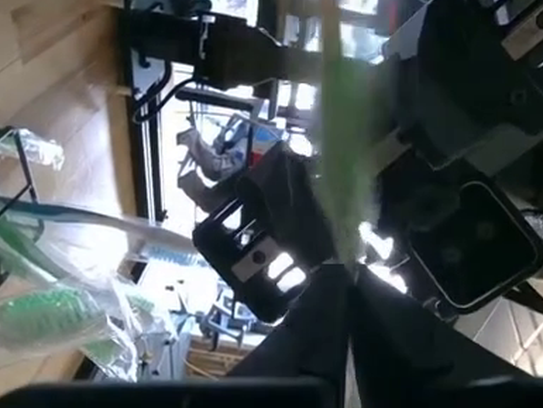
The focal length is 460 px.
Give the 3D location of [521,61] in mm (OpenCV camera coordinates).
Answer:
(87, -50, 150)

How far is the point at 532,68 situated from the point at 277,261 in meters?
0.127

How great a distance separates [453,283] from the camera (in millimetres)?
191

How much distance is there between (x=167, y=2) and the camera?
0.592 meters

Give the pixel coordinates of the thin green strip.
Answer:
[334, 105]

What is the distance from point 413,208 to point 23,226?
20.0 cm

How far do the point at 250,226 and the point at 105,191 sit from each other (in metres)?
0.436

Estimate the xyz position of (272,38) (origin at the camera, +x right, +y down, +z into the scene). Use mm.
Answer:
(3, -197, 542)

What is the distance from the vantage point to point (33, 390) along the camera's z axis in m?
0.036

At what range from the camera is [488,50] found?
14.3 centimetres

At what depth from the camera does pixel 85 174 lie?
52.9 cm

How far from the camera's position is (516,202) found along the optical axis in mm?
238

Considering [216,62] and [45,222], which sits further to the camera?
[216,62]

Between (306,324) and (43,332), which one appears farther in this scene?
(43,332)

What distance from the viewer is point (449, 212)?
0.188 metres

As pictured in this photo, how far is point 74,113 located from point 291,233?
0.377 meters

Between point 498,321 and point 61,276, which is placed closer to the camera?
point 61,276

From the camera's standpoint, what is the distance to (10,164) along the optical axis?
0.394 meters
